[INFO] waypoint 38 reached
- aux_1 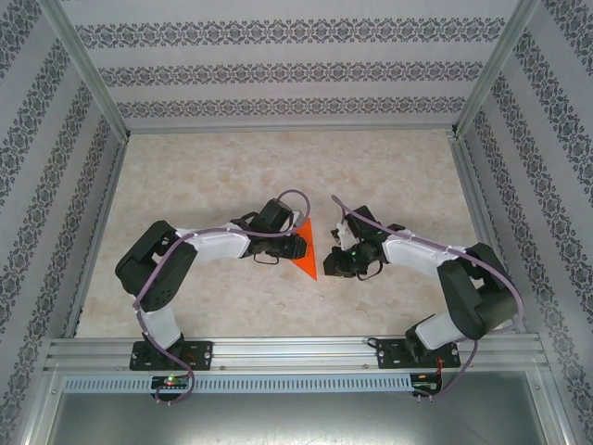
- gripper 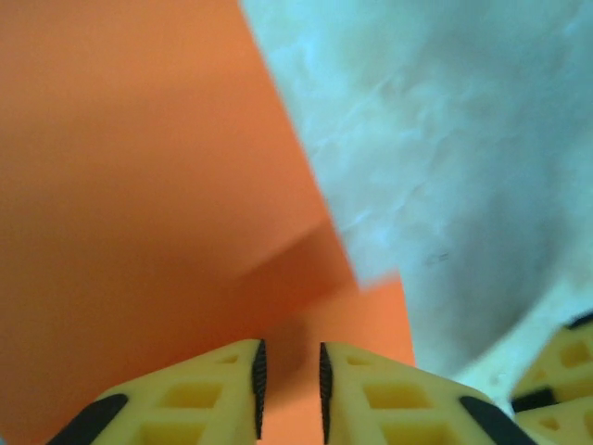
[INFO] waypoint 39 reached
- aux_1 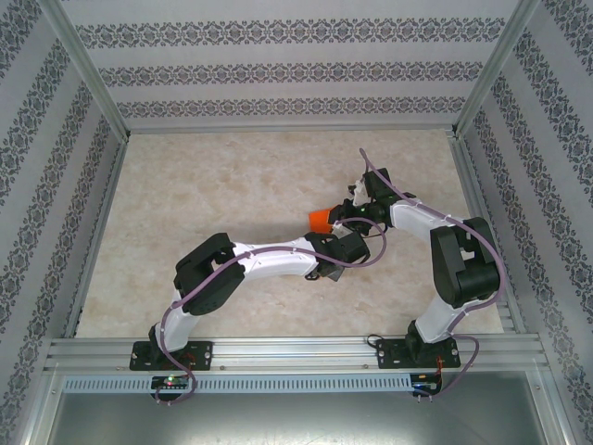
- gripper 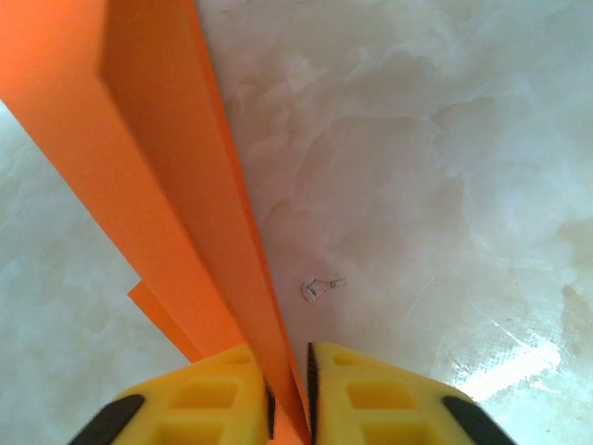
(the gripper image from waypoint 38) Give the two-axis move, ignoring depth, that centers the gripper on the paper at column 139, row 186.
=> 4.0 centimetres to the left and 4.0 centimetres up
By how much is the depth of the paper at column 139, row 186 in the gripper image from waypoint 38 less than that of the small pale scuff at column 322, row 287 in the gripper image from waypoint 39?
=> 2.5 centimetres
